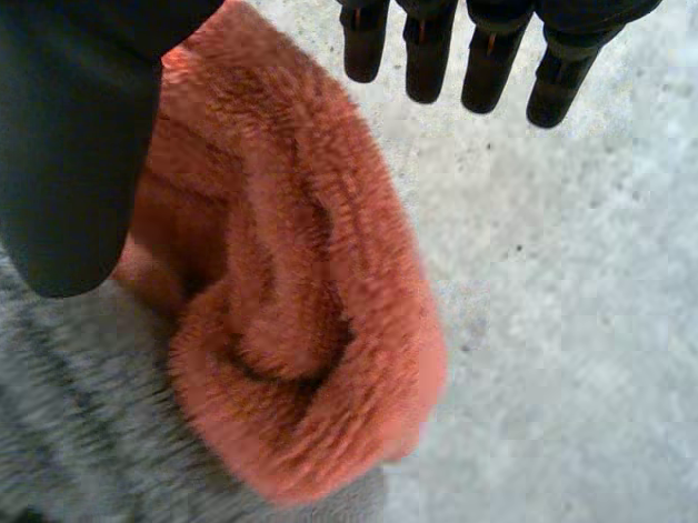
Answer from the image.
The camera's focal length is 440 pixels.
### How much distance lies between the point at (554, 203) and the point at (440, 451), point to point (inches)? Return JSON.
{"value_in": 13}

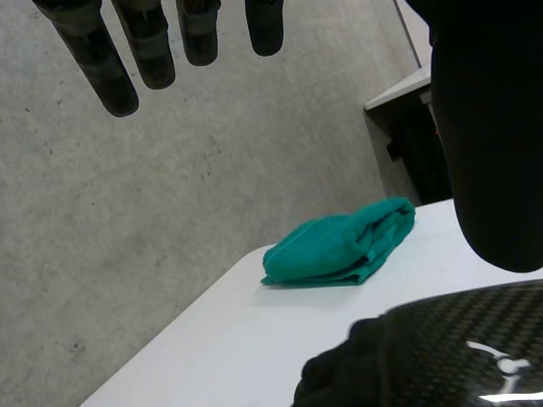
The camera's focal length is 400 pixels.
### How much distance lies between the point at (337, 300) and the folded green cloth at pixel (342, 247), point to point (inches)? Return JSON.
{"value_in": 3}

